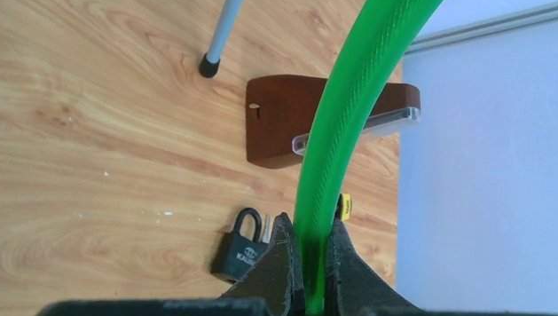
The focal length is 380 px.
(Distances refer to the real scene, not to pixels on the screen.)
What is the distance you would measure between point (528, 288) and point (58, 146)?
2.629 ft

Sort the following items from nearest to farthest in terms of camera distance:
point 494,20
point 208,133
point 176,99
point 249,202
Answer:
point 176,99, point 208,133, point 249,202, point 494,20

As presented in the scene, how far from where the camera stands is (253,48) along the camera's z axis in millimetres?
503

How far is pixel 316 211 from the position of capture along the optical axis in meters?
0.110

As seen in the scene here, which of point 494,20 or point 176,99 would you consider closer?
point 176,99

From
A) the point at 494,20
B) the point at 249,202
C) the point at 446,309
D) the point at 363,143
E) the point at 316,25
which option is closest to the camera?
the point at 249,202

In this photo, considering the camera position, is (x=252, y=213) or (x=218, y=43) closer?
(x=218, y=43)

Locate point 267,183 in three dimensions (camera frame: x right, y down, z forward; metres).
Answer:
(-0.014, 0.033, 0.500)

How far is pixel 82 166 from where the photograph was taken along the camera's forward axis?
327 millimetres

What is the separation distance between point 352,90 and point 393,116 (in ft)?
1.032

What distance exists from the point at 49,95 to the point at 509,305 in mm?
817

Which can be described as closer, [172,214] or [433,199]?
[172,214]

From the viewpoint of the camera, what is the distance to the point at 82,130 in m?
0.330

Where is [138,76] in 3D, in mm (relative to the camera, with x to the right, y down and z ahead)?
(-128, -74, 374)

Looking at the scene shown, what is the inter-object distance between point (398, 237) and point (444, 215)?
11.5 cm

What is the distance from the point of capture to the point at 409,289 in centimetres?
83.3

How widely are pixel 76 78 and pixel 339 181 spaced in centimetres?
29.6

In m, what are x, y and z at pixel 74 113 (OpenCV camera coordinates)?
(-0.163, -0.035, 0.327)

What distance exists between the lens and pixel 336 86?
0.091m

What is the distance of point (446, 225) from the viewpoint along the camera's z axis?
0.817m

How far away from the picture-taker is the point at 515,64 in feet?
2.661

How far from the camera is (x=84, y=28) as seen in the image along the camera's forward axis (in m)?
0.340

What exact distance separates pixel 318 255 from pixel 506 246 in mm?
787
